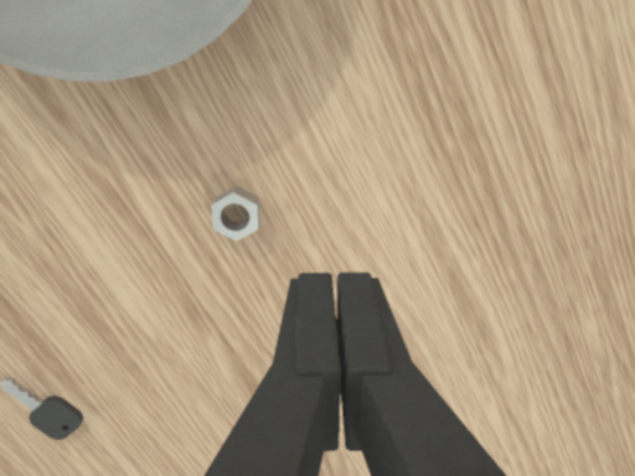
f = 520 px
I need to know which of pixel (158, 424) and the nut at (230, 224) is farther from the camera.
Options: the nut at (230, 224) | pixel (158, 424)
pixel (158, 424)
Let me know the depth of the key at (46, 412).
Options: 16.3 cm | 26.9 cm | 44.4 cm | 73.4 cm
26.9 cm
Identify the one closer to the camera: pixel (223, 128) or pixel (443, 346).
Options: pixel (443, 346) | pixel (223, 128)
pixel (223, 128)
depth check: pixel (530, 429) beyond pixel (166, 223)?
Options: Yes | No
Yes
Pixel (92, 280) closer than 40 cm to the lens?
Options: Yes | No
Yes
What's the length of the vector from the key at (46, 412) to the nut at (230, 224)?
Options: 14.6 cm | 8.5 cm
14.6 cm
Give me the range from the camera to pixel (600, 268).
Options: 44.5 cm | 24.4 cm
24.4 cm
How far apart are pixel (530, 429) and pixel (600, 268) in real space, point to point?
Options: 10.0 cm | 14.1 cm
10.0 cm
